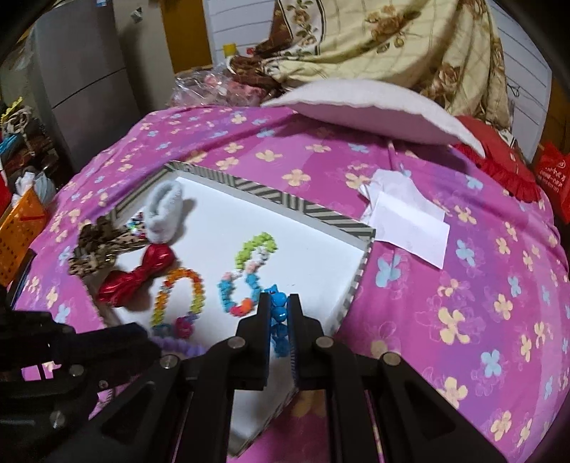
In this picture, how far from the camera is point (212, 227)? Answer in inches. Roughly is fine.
10 in

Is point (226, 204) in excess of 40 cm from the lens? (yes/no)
no

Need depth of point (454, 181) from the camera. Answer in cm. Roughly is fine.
27 cm

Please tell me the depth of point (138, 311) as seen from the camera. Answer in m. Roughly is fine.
0.19 m

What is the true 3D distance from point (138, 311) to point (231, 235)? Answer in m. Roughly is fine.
0.14 m

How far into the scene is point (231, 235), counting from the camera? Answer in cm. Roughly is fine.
25 cm

